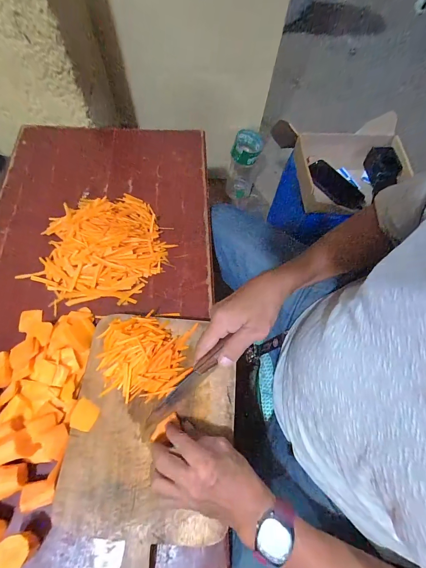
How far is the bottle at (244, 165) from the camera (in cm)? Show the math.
Edge pixels: (253, 129), (232, 201)
Actual size ≈ 29.6 cm
Size in pixels = √((253 − 232)² + (201 − 129)²) = 75 px
Focal length ≈ 280 px
Distance from the camera = focal length × actual size / size in pixels = 280 × 29.6 / 75 = 110.5 cm
